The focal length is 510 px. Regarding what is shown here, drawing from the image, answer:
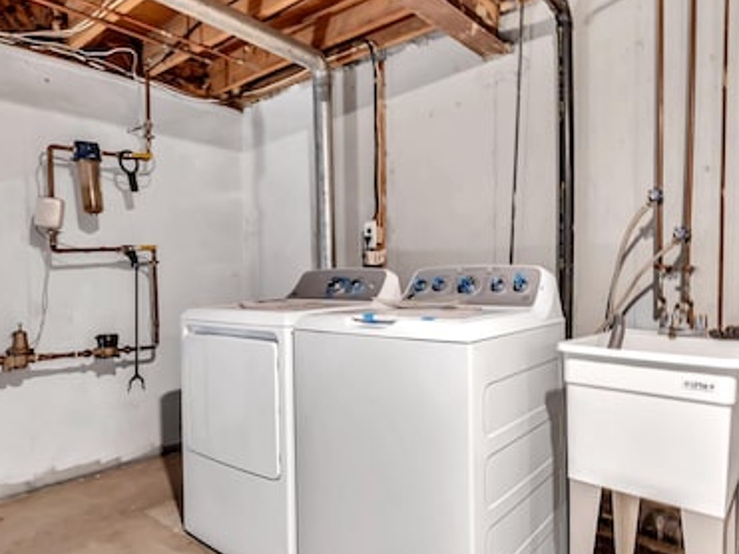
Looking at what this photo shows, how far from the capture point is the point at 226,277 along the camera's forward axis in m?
3.72

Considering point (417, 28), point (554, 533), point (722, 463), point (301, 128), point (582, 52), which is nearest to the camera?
point (722, 463)

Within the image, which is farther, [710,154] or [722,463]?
[710,154]

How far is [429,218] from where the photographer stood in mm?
2664

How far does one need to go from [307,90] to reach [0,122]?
162cm

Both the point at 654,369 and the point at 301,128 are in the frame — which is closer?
the point at 654,369

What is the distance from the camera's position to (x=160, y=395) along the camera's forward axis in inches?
133

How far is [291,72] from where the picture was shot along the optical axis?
332cm

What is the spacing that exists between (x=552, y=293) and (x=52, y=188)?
8.62 ft

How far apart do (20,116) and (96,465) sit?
6.37ft

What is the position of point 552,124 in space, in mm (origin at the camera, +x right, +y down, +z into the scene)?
(817, -668, 2196)

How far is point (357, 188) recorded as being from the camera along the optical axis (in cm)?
302

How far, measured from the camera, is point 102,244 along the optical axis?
10.3ft

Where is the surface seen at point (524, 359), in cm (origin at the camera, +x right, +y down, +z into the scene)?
(49, 26, 155)

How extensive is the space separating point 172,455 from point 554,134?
293cm

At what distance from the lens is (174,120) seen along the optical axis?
136 inches

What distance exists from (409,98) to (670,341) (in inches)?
71.3

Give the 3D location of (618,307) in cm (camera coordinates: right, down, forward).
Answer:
(100, 13, 195)

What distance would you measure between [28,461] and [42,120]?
1802 millimetres

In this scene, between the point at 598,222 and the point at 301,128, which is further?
the point at 301,128

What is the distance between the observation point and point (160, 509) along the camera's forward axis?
8.47 feet

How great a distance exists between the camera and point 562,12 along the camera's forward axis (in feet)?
6.62

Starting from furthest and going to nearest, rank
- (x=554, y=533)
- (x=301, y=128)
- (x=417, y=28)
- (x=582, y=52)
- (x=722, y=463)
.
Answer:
(x=301, y=128)
(x=417, y=28)
(x=582, y=52)
(x=554, y=533)
(x=722, y=463)
